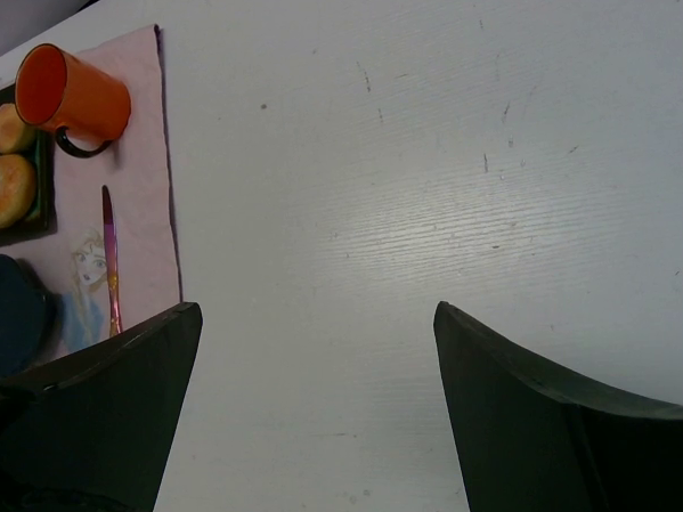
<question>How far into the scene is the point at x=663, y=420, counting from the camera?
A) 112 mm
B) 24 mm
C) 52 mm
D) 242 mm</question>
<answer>C)</answer>
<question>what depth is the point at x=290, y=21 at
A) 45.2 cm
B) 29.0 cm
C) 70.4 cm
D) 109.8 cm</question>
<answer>A)</answer>
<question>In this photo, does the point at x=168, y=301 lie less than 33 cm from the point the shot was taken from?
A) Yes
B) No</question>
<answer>B)</answer>
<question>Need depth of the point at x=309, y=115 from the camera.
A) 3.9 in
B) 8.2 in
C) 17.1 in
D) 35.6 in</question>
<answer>C)</answer>
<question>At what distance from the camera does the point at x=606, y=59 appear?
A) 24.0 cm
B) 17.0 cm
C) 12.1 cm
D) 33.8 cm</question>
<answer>D)</answer>
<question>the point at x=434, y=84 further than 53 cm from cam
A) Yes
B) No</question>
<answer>B)</answer>
